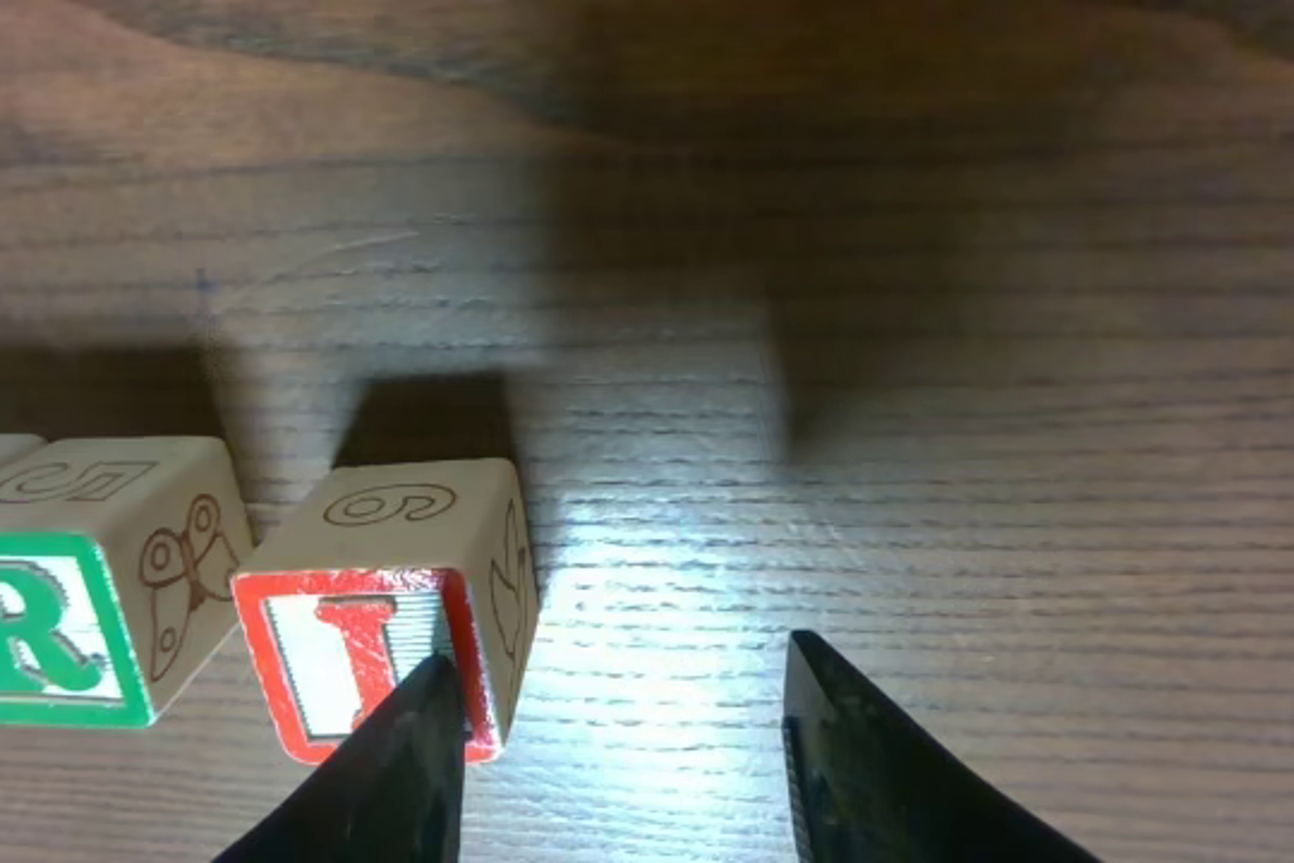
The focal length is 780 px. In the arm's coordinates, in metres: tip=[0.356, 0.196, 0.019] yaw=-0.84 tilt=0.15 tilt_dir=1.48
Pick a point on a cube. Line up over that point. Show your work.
Cube: at (63, 566)
Where the gripper would land: (615, 590)
Offset right in the image: about -0.065 m
Offset up in the image: about 0.016 m
Image right, in the arm's axes = (cos(yaw), sin(yaw)) = (cos(-0.84), sin(-0.84)) = (0.667, -0.745)
Image up, in the arm's axes = (-sin(yaw), cos(yaw)) = (0.745, 0.667)
Move = offset right * image right + offset up * image up = -0.065 * (0.667, -0.745) + 0.016 * (0.745, 0.667) = (-0.031, 0.059) m
New position = tip + move = (0.356, 0.196) + (-0.031, 0.059) = (0.325, 0.255) m
Length of the move = sqrt((-0.031)^2 + 0.059^2) = 0.067 m
Lined up already (within 0.02 m)? 0.067 >= 0.02, so no
